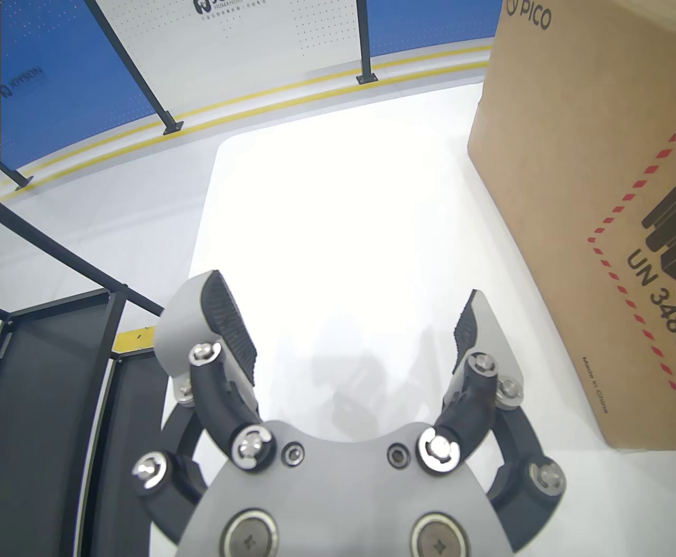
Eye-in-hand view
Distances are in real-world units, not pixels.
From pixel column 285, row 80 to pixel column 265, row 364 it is 215.9 cm.
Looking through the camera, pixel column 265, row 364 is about 19.7 cm away.
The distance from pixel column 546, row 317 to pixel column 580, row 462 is 9.5 cm.
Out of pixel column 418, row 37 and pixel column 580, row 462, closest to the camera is pixel column 580, row 462.
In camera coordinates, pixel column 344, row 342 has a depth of 19.8 cm.
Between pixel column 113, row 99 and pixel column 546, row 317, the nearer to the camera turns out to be pixel column 546, row 317.
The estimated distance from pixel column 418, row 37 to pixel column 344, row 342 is 227.5 cm.
